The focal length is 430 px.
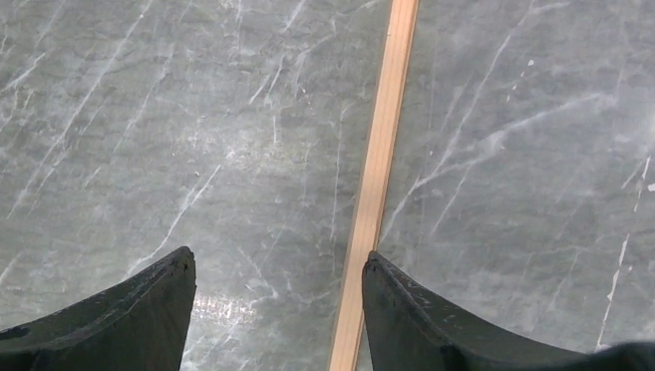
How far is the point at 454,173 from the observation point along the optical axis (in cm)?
31.9

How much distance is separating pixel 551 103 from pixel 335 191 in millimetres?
168

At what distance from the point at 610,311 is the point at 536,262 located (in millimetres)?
67

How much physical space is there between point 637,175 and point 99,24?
40.4cm

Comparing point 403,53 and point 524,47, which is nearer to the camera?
point 403,53

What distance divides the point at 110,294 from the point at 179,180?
0.220m

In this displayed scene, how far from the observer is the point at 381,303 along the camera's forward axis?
0.117m

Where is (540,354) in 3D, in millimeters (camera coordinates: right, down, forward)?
(33, 26, 68)

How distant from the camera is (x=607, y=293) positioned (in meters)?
0.328

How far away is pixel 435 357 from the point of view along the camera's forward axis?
0.237ft

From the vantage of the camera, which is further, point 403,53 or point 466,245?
point 466,245

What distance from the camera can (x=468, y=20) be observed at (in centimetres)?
31.8

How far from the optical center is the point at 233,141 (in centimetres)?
30.8

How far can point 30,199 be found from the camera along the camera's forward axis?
11.77 inches

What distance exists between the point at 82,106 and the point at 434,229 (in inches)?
10.65

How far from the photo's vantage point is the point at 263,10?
30.8cm

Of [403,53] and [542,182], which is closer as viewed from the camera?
[403,53]

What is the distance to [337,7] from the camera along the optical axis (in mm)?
312

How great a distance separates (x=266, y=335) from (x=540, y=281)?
0.206 metres

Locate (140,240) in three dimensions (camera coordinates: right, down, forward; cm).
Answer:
(-13.8, 4.1, 30.4)

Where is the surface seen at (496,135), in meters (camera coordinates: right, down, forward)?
(0.121, -0.036, 0.320)
